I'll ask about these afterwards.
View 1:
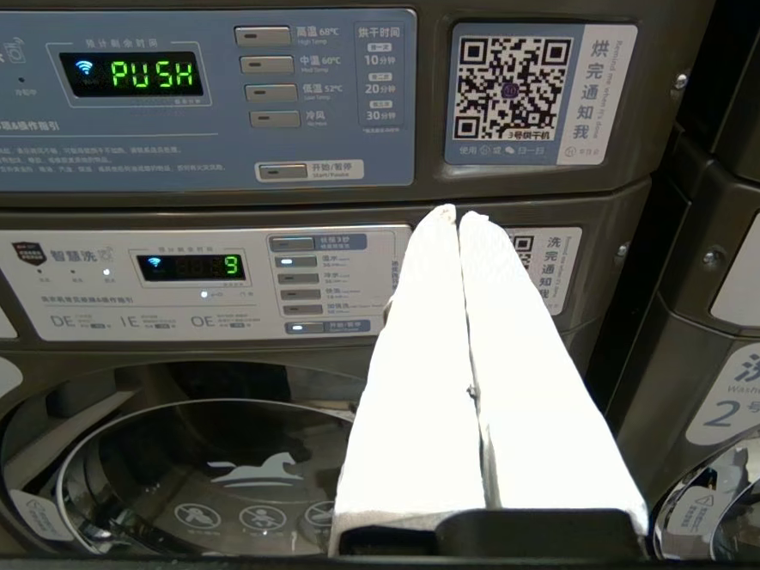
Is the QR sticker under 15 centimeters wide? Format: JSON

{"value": true}

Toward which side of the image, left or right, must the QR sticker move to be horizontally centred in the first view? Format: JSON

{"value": "left"}

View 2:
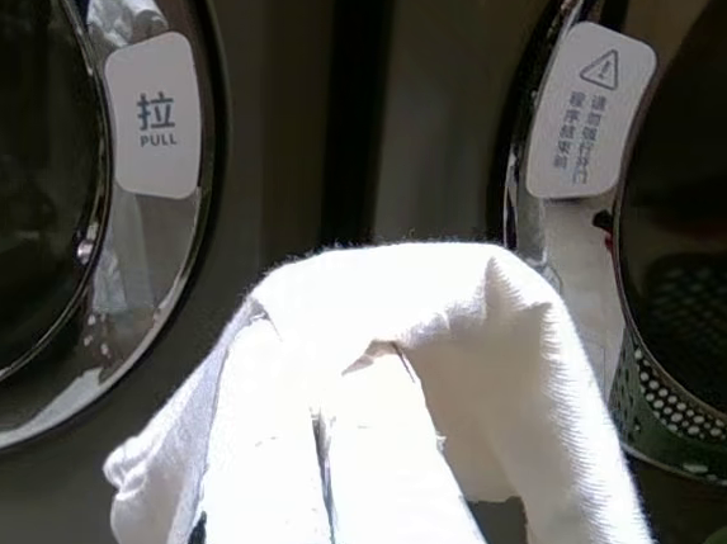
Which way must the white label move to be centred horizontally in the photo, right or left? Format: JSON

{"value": "left"}

